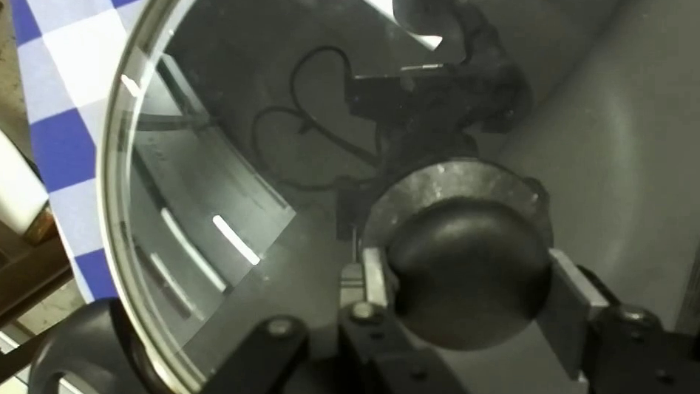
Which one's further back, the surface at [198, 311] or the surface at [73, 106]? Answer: surface at [73, 106]
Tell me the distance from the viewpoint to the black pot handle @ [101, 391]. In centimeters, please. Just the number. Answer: 23.4
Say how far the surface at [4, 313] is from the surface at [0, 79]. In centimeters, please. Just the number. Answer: 66.6
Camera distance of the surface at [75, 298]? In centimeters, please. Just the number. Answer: 118.3
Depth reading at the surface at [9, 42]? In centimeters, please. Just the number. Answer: 105.9
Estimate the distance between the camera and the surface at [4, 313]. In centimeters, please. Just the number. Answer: 59.7
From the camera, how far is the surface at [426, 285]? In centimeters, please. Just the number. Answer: 15.3
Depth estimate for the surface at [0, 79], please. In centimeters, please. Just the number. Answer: 107.5
